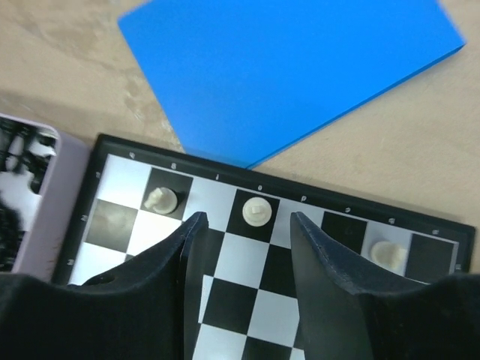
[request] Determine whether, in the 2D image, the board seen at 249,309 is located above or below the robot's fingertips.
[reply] below
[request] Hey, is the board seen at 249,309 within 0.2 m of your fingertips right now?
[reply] yep
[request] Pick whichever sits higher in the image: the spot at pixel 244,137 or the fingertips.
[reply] the spot at pixel 244,137
